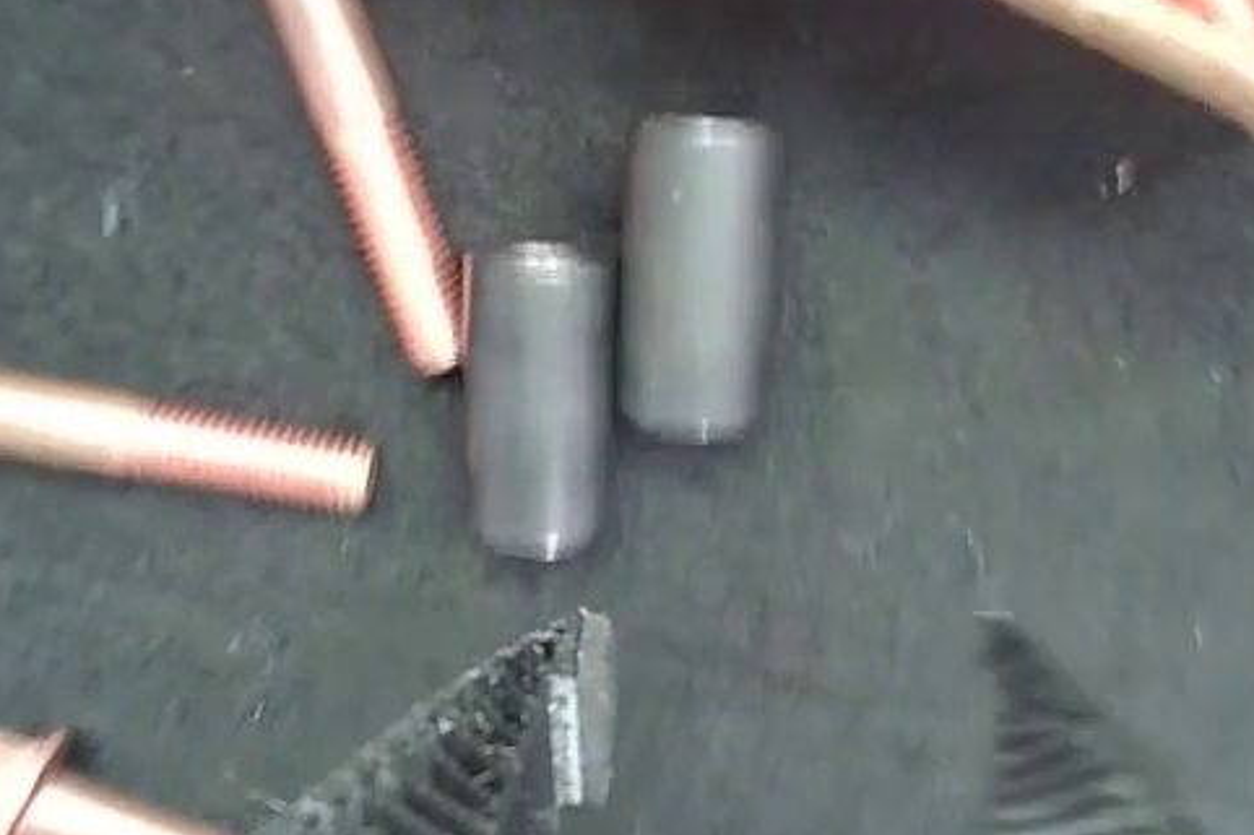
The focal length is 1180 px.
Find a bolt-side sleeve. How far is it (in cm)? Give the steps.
Pixel: (537, 396)
Endpoints: (537, 243), (537, 560)
Apparent span = 560 − 243 = 317 px
True span ≈ 4.0 cm
Depth = focal length × true span / apparent span = 1180 × 4.0 / 317 = 14.9 cm
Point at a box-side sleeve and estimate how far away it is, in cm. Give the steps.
Pixel: (693, 277)
Endpoints: (686, 444), (706, 114)
Apparent span = √((706 − 686)² + (444 − 114)²) = 331 px
True span ≈ 4.0 cm
Depth = focal length × true span / apparent span = 1180 × 4.0 / 331 = 14.3 cm
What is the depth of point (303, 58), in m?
0.140
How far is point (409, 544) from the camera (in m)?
0.162
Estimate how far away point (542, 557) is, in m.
0.152
